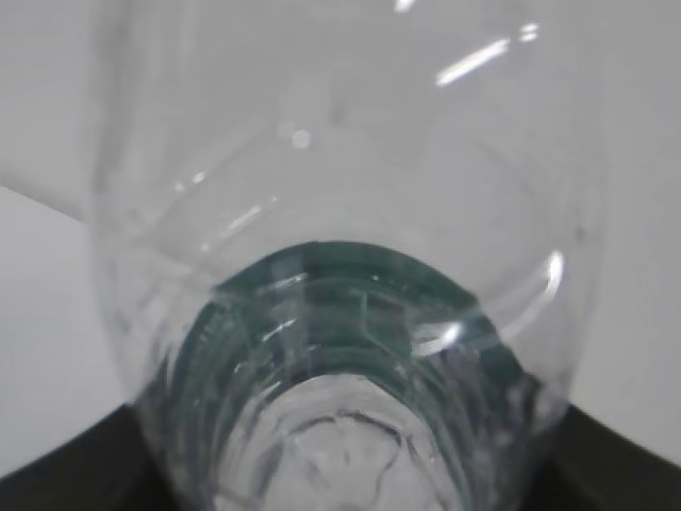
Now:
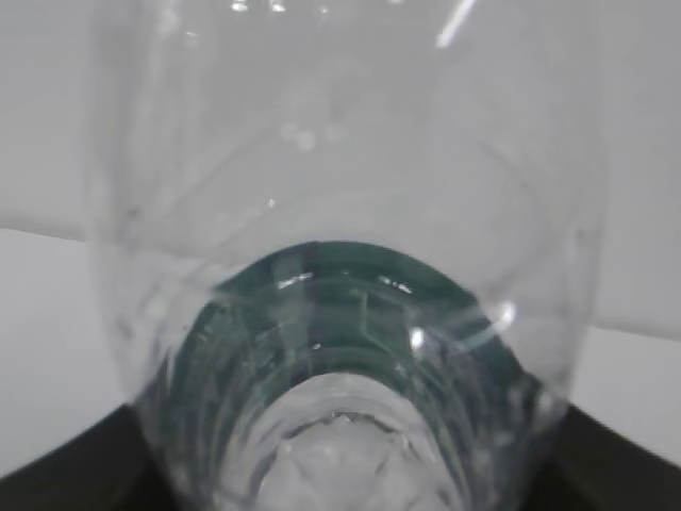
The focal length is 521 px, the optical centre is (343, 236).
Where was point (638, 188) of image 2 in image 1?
[640, 318]
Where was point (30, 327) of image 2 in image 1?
[21, 300]
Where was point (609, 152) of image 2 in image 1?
[620, 276]
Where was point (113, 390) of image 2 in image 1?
[86, 385]
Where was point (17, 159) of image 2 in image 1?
[56, 135]
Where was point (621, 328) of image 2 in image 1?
hidden
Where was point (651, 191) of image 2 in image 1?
[652, 323]
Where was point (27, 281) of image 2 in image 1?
[30, 254]
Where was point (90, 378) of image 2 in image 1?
[67, 367]
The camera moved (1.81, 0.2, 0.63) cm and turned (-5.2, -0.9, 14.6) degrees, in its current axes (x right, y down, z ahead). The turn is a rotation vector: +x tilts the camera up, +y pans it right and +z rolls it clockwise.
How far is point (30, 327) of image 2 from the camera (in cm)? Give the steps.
Match in image 1: (21, 300)
Lens distortion: small
With the camera's turn undone = (21, 300) rotated by (5.2, 0.9, -14.6) degrees = (56, 329)
Parallax in x = 56 - 30 = 26 px
Pixels from centre = 56 - 343 = -287 px
Depth = (focal length · move right - pixels from centre · move ahead) / parallax = (521 · 1.81 - (-287) · 0.63) / 26 = (943.01 - (-180.81)) / 26 = 1123.82 / 26 = 43.2 cm
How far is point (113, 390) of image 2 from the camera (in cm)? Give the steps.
Match in image 1: (86, 385)
Lens distortion: small
With the camera's turn undone = (86, 385) rotated by (5.2, 0.9, -14.6) degrees = (141, 391)
Parallax in x = 141 - 113 = 28 px
Pixels from centre = 141 - 343 = -202 px
Depth = (focal length · move right - pixels from centre · move ahead) / parallax = (521 · 1.81 - (-202) · 0.63) / 28 = (943.01 - (-127.26)) / 28 = 1070.27 / 28 = 38.2 cm
